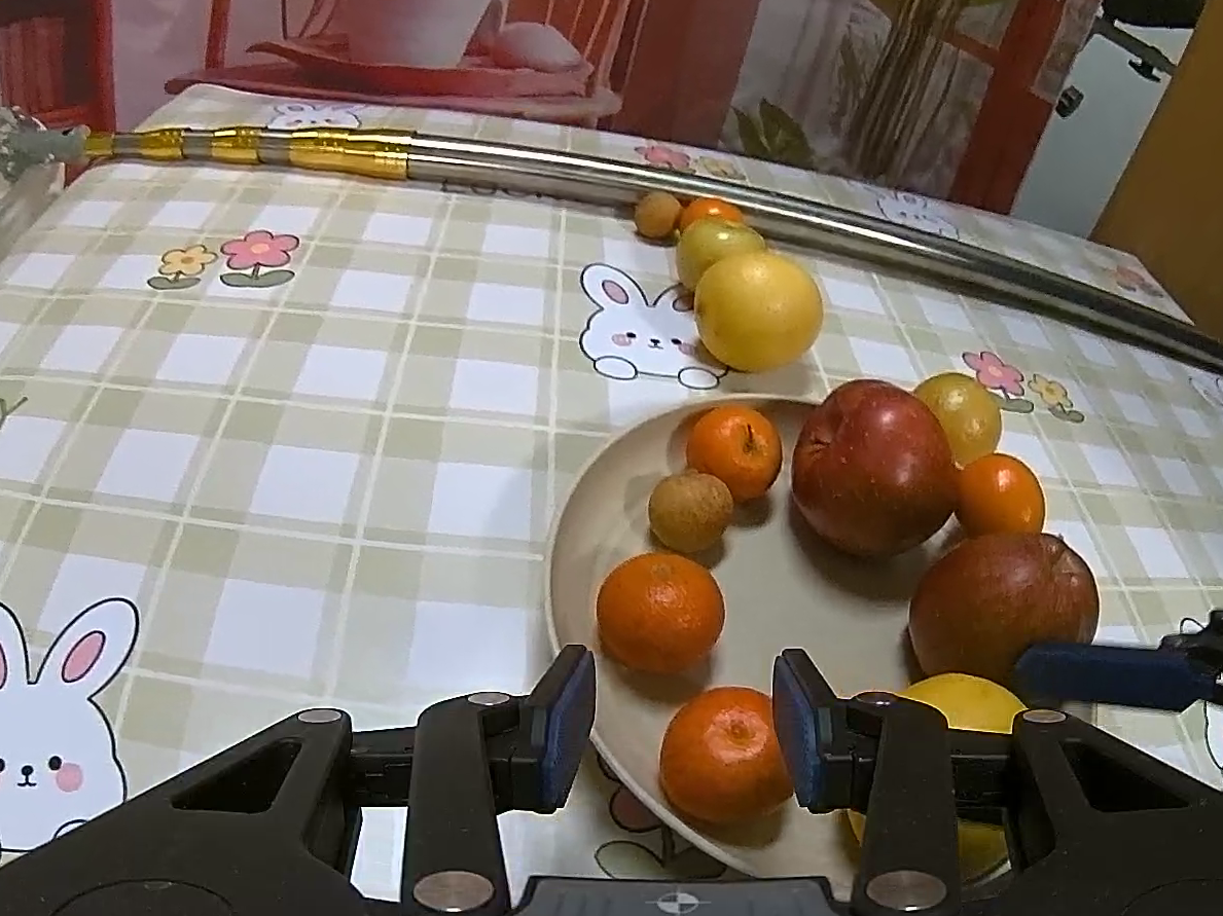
Question: If you pull the red apple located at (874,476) toward the centre of the photo, on which side of it are you, right or left?
A: left B: right
Answer: A

Question: Which side of centre, left or right, is the only one the red apple is absent from?
A: right B: left
Answer: B

Question: Which of the large yellow fruit located at (759,308) or the red apple has the larger y coordinate if y increases upward in the image?
A: the large yellow fruit B: the red apple
Answer: A

